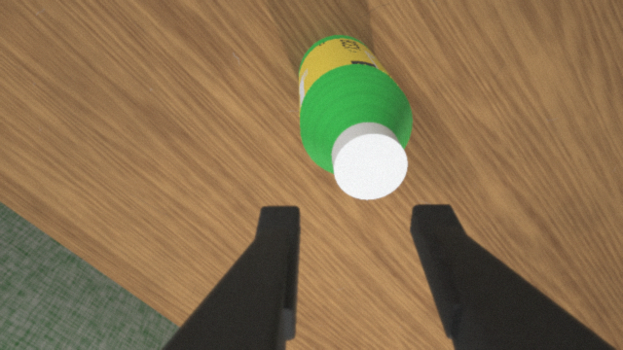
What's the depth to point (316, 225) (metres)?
0.361m.

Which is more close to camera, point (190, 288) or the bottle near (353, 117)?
The bottle near (353, 117).

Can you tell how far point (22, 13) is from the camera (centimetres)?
27.4cm.

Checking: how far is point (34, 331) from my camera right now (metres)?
0.531m.

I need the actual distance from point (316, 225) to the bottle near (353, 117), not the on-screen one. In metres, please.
0.195m.

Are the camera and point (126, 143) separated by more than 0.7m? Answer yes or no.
No.

